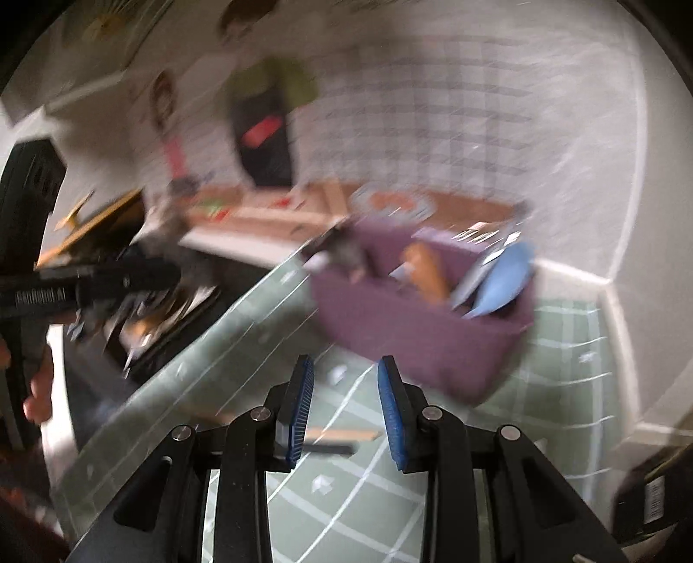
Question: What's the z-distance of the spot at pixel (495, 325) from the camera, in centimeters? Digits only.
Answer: 13.9

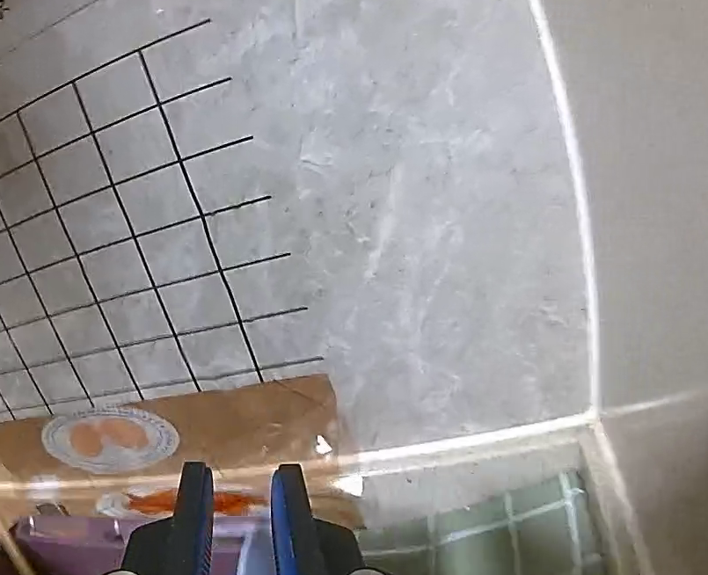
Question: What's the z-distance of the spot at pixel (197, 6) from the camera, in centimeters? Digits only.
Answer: 21.9

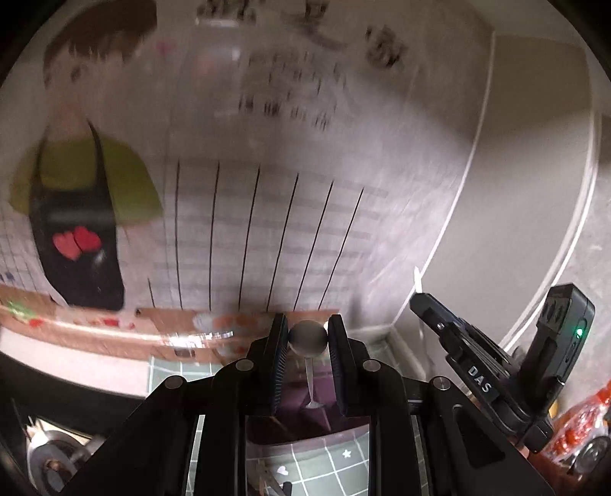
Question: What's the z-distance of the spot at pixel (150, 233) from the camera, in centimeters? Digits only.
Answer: 21.2

